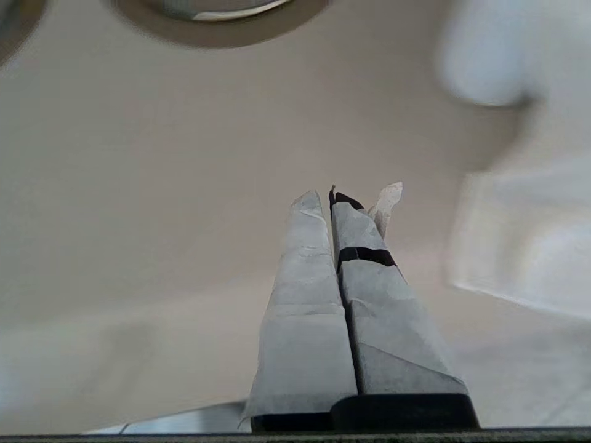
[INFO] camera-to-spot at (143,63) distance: 31.6 cm
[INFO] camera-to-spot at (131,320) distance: 26.9 cm
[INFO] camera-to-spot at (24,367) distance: 26.3 cm
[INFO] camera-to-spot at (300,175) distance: 29.0 cm
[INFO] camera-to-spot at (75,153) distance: 29.7 cm
